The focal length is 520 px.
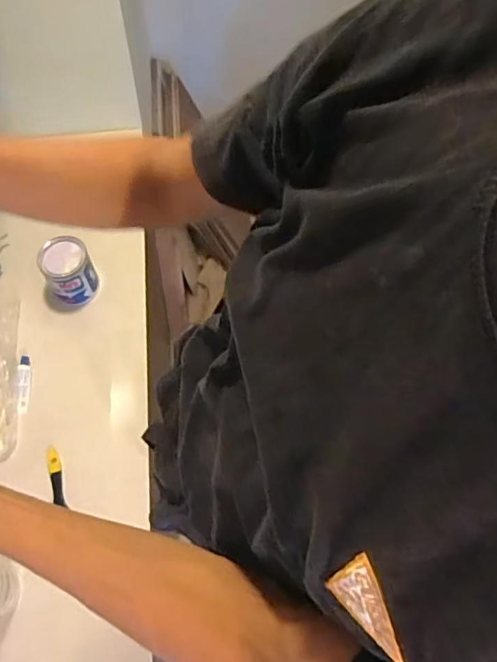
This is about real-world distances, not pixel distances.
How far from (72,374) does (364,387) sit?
92.8 centimetres

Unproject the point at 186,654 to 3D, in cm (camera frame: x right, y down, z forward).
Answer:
(-4.7, 20.6, 36.0)

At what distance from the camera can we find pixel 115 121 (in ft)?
4.650

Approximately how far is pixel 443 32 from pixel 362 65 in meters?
0.034

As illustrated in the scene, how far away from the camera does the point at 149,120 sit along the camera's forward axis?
5.012ft

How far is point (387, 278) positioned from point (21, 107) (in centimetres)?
130.1

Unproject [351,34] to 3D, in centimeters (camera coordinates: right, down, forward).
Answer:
(4.5, -14.1, 23.8)

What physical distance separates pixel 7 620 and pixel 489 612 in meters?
0.901

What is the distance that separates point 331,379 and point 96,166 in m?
0.252

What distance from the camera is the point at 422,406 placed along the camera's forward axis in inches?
7.87

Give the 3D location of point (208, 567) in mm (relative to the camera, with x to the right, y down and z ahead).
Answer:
(-37, 169, 402)

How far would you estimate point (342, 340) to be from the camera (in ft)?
0.760

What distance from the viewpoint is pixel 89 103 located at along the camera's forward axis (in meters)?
1.326

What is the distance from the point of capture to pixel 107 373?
42.35 inches

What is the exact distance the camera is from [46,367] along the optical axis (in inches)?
40.41

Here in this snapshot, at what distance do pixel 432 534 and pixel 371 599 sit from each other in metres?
0.050

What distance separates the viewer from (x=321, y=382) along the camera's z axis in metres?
0.244

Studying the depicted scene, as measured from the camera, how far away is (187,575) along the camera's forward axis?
1.291 ft
